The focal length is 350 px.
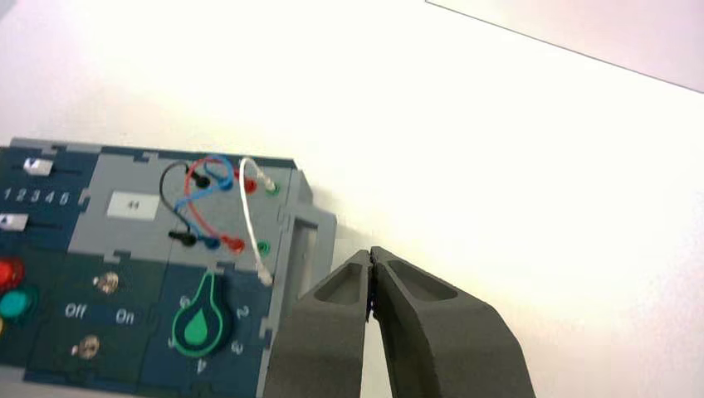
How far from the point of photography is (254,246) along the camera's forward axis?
0.30m

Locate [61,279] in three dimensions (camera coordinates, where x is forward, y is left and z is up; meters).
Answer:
(0.317, 0.258, -0.071)

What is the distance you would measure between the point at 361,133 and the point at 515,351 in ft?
1.28

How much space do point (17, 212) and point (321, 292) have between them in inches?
15.58

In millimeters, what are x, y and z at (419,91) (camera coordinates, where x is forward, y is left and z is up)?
(457, -95, 142)

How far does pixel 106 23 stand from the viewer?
1.696ft

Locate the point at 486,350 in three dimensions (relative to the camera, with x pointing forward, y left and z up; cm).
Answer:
(7.1, -2.8, -3.0)

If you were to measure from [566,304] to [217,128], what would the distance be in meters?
0.46

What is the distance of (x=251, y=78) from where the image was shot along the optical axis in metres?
0.47

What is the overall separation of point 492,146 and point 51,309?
0.48m

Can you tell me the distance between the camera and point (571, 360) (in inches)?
13.97

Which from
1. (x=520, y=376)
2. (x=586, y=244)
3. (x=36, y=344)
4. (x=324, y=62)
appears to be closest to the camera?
(x=520, y=376)

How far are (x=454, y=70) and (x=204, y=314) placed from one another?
0.41 metres

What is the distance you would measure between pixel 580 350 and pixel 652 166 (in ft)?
0.78

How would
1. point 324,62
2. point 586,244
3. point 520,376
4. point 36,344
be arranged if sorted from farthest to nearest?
1. point 324,62
2. point 586,244
3. point 36,344
4. point 520,376

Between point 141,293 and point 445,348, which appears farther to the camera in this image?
point 141,293

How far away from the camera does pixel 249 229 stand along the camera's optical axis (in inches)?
12.16

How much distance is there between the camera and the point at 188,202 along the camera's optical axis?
0.33 meters

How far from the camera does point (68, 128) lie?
18.34 inches

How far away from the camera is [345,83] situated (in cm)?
46.6

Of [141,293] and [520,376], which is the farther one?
[141,293]

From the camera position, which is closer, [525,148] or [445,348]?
[445,348]

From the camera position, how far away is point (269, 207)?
1.071 ft
